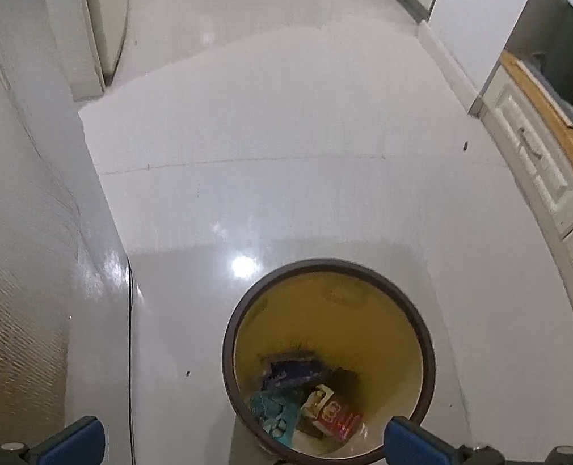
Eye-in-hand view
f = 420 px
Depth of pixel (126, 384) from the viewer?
About 57.9 cm

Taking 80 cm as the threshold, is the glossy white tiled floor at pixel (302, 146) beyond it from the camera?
Yes

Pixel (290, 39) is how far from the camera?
About 127.9 cm

